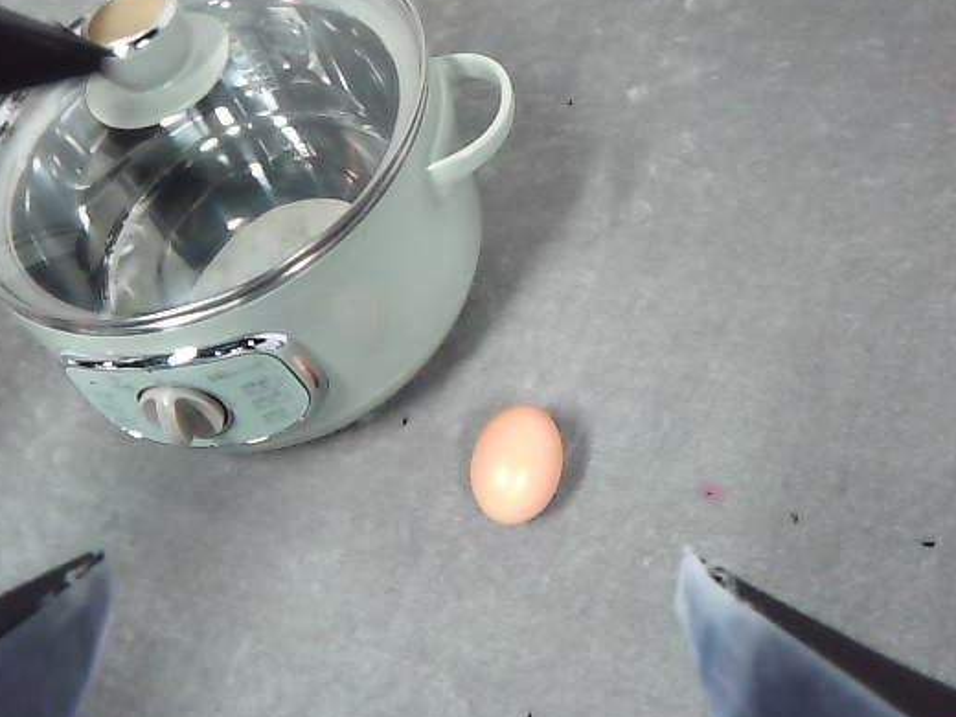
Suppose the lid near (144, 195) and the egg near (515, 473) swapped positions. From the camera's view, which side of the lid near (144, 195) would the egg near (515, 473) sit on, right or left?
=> left
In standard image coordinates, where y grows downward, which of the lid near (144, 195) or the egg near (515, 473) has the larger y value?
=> the egg
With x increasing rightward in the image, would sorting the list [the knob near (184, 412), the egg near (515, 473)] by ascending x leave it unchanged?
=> yes
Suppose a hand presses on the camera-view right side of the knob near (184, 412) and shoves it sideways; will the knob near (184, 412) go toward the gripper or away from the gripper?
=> away from the gripper
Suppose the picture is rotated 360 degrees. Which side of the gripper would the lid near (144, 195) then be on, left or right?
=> left
